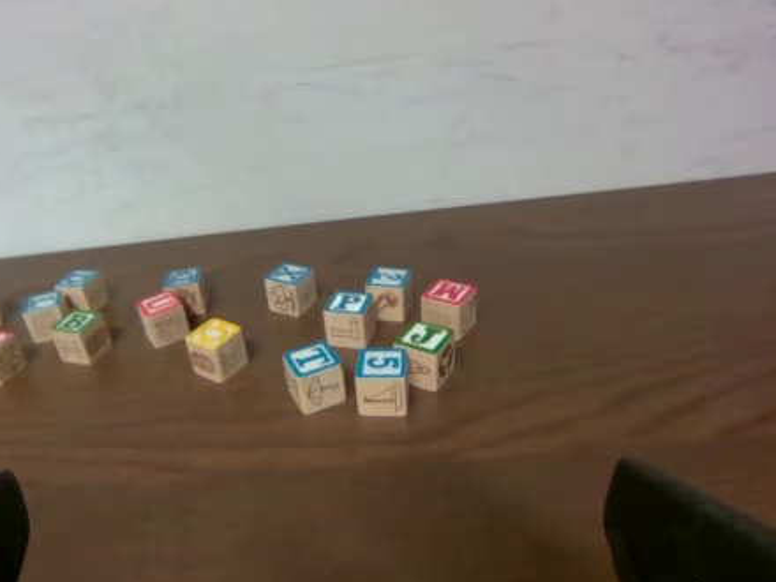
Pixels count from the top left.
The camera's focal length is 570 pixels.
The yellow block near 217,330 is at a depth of 0.402 m.
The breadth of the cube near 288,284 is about 0.038 m.
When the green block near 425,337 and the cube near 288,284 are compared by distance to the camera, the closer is the green block.
